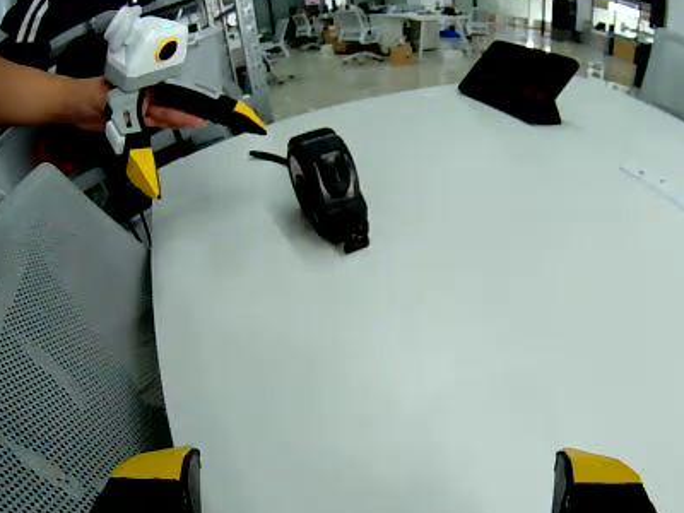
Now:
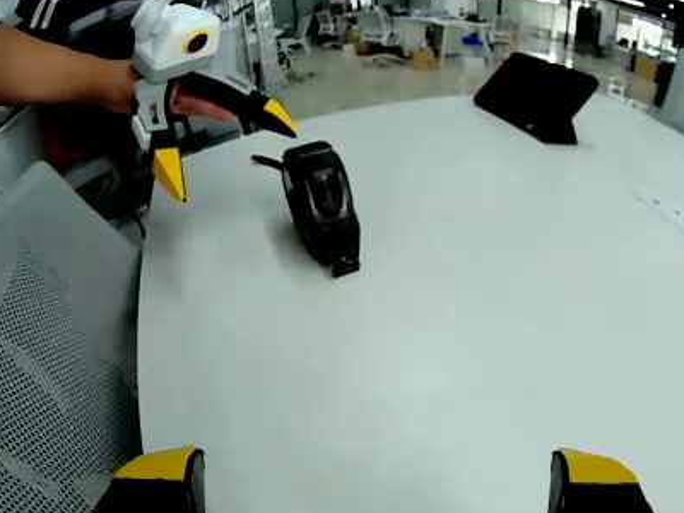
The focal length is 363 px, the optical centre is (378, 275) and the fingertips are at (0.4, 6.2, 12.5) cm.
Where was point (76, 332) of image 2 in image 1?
[90, 327]
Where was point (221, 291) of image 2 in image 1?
[229, 278]
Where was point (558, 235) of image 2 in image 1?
[553, 206]
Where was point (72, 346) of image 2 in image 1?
[87, 340]
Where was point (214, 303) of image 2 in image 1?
[222, 291]
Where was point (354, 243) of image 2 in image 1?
[363, 221]
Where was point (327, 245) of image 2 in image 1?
[336, 225]
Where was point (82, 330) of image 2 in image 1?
[97, 325]
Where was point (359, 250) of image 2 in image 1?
[368, 227]
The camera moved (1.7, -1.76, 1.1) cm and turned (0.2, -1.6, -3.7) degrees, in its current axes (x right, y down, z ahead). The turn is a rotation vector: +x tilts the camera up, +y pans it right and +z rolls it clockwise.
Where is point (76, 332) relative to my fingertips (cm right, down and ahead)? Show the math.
Same point in image 1: (90, 327)
Lens distortion: too large to triangulate
Estimated depth: about 20.9 cm
Right of the camera: about -23.7 cm
Down from the camera: about 4.5 cm
Offset = (right, down, depth) - fingertips = (-23.7, 4.5, 20.9) - (0.4, 6.2, 12.5) = (-24.1, -1.7, 8.4) cm
Between the fingers? no
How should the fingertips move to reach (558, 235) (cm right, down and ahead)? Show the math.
Same point in image 1: (553, 206)
Lens distortion: too large to triangulate
Estimated depth: about 30.7 cm
Right of the camera: about 16.8 cm
Down from the camera: about -3.7 cm
Offset = (right, down, depth) - fingertips = (16.8, -3.7, 30.7) - (0.4, 6.2, 12.5) = (16.4, -9.9, 18.2) cm
Between the fingers? no
